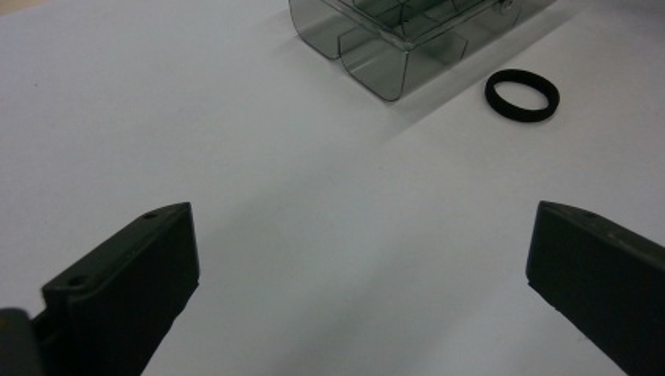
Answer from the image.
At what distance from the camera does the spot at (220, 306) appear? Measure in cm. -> About 15.9 cm
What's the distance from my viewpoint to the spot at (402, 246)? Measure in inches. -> About 6.8 in
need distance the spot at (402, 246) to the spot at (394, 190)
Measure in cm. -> About 3.4 cm
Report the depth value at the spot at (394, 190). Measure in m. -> About 0.191 m
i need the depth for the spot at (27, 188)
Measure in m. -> About 0.201 m
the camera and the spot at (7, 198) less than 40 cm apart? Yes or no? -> Yes
